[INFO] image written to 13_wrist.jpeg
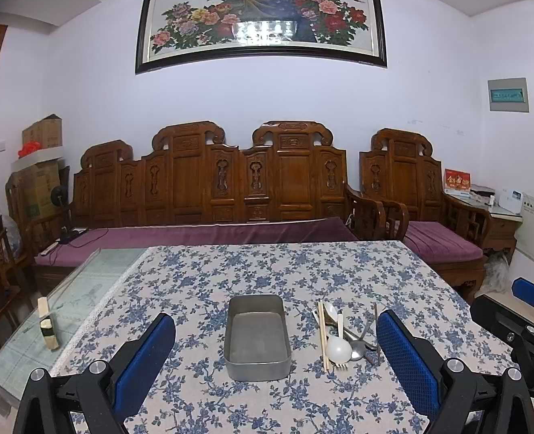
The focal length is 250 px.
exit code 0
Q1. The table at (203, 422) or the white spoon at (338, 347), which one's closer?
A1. table

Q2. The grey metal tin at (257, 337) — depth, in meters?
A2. 0.49

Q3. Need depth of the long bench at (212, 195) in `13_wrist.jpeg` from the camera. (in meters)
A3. 1.59

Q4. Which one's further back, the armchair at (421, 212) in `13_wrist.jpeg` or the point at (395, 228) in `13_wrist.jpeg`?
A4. armchair at (421, 212) in `13_wrist.jpeg`

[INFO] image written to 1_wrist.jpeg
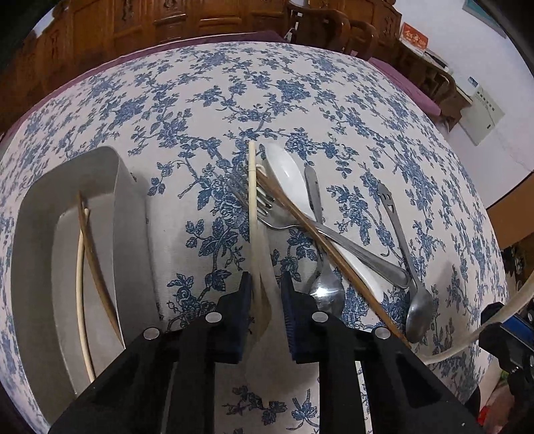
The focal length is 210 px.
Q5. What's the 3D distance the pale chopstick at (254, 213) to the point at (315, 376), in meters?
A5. 0.12

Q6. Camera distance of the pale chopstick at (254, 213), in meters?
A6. 0.14

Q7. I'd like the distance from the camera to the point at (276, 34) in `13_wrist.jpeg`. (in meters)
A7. 1.38

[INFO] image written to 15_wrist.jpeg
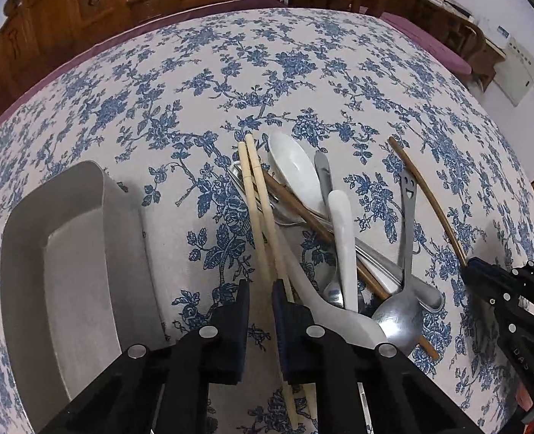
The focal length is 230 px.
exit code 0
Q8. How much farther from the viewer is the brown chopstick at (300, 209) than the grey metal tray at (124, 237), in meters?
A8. 0.03

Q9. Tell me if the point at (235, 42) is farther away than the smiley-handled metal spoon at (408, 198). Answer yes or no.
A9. Yes

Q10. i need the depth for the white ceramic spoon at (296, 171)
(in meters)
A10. 0.16

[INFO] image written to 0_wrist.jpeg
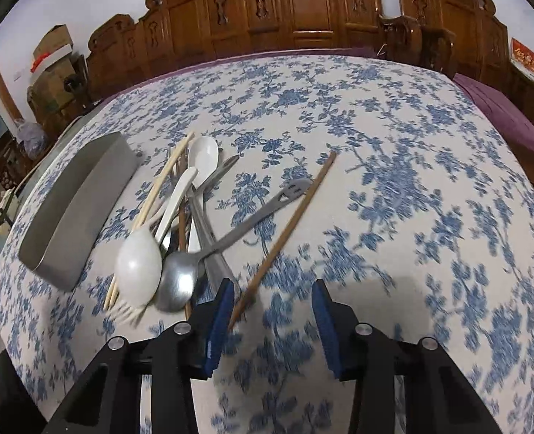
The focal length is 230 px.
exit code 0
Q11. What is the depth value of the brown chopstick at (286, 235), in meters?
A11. 0.17

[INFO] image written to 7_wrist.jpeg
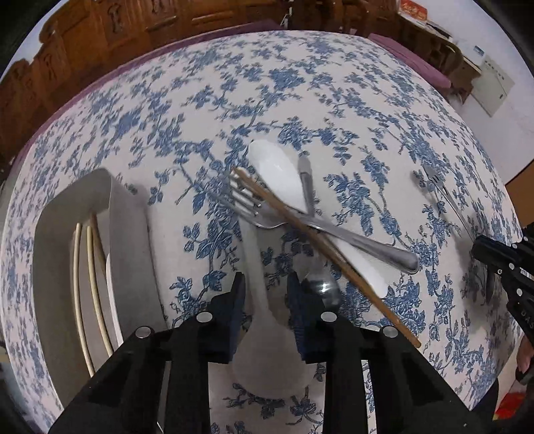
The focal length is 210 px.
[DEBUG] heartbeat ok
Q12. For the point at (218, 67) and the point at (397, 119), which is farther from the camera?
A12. point at (218, 67)

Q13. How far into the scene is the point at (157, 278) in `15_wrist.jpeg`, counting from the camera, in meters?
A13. 0.14

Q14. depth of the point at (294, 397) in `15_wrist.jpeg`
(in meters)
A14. 0.11

